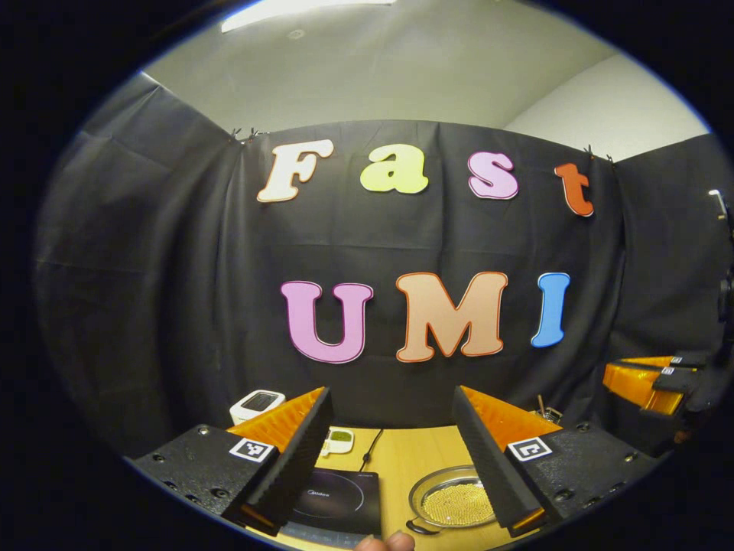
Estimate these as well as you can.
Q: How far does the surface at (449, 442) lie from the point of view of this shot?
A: About 22.8 inches.
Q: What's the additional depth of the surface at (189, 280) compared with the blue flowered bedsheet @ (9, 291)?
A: I can't see the blue flowered bedsheet here.
